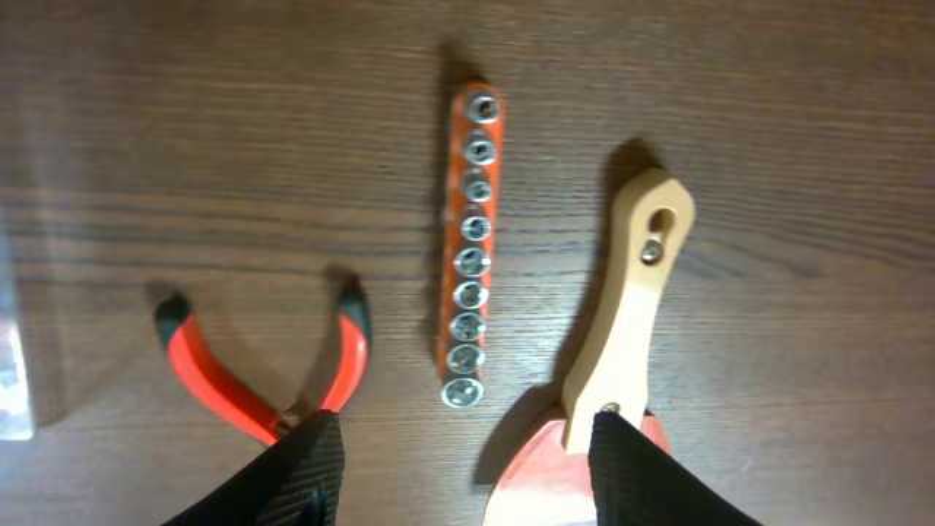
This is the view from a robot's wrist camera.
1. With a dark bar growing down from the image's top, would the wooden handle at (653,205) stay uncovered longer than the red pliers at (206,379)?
no
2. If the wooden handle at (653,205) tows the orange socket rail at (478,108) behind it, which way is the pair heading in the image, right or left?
right
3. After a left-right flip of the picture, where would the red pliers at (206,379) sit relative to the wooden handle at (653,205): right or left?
right
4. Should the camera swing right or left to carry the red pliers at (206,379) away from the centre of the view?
right
